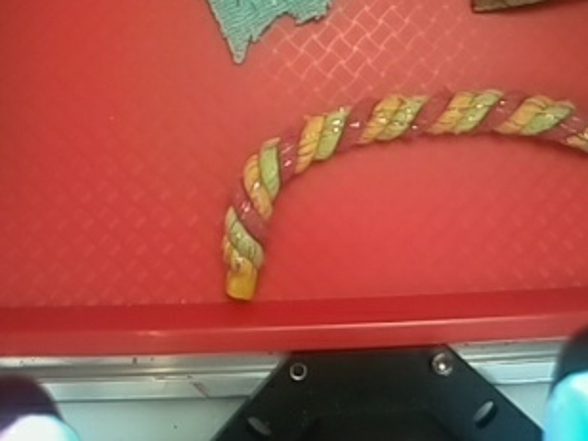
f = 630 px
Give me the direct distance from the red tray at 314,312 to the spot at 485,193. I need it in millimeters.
89 mm
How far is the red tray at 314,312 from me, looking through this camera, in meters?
0.263 m
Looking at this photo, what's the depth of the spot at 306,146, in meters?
0.258 m
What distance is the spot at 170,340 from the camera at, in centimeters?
26.0 cm
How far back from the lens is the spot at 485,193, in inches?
10.5 in
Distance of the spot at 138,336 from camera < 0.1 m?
no
